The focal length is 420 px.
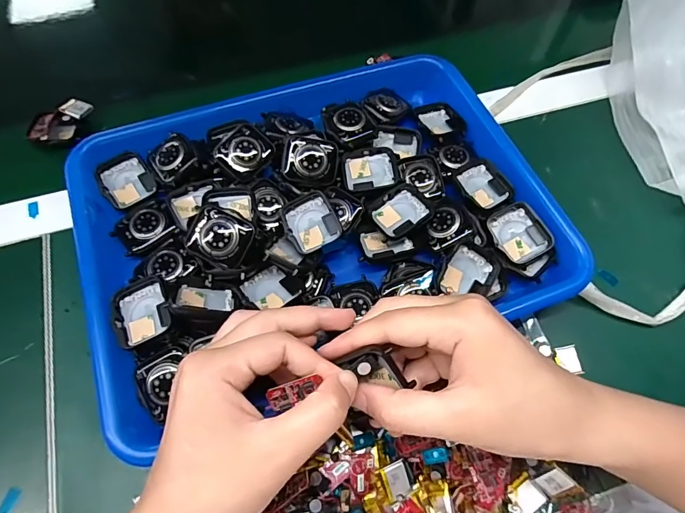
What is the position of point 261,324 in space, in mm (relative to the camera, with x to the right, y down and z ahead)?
(-43, 37, 224)

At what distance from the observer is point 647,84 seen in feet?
1.175

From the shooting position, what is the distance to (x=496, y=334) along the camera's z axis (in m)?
0.194

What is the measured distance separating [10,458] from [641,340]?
45.5 centimetres

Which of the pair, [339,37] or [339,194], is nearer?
[339,194]

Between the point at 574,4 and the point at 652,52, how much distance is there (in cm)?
59.0

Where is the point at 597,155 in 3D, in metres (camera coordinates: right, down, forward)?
(0.233, -0.092, 0.383)

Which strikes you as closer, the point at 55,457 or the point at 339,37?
the point at 55,457

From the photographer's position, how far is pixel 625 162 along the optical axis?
37.8cm

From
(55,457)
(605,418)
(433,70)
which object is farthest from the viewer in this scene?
(433,70)

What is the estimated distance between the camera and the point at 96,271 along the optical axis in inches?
10.88

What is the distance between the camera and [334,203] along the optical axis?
30.5 centimetres

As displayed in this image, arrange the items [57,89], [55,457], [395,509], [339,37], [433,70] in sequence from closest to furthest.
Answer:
[395,509], [55,457], [433,70], [339,37], [57,89]

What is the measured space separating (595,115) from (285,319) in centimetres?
36.6

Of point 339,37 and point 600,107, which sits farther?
point 339,37

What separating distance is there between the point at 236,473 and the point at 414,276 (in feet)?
0.536

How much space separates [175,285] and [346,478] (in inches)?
6.26

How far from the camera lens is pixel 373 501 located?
0.787ft

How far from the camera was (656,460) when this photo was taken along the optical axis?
195mm

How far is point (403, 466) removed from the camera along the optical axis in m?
0.245

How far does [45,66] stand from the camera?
4.331 feet

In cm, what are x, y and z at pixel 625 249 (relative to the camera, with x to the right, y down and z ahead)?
(22.8, -0.6, 33.8)

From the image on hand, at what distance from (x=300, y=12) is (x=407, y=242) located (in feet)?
3.523
